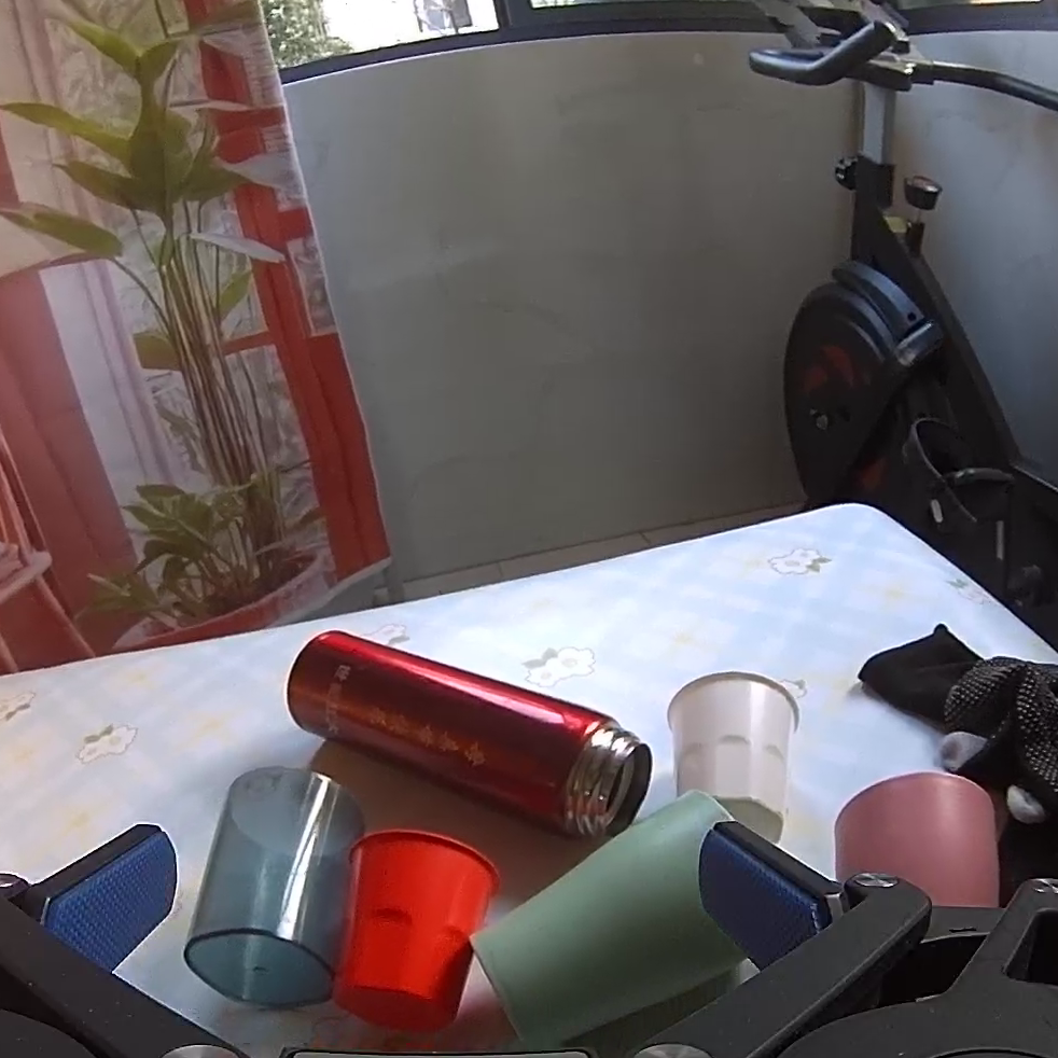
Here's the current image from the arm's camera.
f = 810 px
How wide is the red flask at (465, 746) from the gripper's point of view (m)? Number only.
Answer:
0.057
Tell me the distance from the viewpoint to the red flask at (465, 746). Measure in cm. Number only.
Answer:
37.8
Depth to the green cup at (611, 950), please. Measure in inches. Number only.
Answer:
10.4
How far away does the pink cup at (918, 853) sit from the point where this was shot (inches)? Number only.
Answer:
9.9
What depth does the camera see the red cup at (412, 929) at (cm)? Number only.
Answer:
29.3
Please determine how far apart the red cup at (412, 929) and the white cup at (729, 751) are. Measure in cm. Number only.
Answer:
15.4
